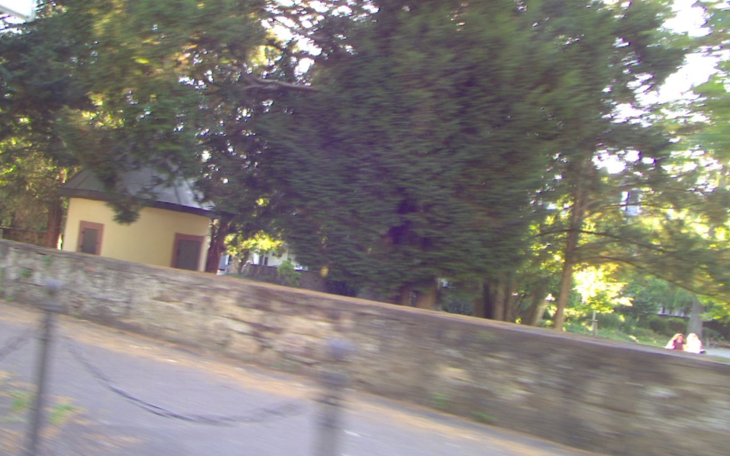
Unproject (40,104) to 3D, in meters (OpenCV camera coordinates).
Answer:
(-7.17, -2.64, 12.06)

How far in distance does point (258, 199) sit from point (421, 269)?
3.01 m

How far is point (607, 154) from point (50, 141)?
1283 cm

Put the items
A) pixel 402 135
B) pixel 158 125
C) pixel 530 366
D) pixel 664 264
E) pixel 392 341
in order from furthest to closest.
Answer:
pixel 664 264 > pixel 402 135 > pixel 158 125 > pixel 392 341 > pixel 530 366

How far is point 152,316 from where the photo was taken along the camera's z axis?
277 inches

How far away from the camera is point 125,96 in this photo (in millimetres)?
8515

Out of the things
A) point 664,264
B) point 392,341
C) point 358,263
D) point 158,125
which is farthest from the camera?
point 664,264

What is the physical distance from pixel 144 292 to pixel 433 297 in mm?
4829

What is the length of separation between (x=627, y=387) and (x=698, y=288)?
1153 centimetres

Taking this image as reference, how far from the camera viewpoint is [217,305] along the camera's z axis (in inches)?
262

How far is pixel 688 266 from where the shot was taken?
13.7 meters

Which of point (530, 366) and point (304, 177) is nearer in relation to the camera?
point (530, 366)

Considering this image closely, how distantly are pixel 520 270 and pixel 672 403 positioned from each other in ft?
15.9

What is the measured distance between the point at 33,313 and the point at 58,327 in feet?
3.48

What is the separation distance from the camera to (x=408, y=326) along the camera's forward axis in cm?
565

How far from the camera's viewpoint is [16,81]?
11.0 metres

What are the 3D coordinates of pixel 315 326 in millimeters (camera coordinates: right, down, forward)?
(-536, 1014, 6069)

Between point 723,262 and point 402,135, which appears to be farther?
point 723,262

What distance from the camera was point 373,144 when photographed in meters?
8.63

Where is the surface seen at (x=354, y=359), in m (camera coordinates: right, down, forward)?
(-0.12, 1.29, 5.81)

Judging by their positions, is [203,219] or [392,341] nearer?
[392,341]

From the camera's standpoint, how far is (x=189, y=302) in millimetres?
6810

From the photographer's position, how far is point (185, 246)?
1475cm
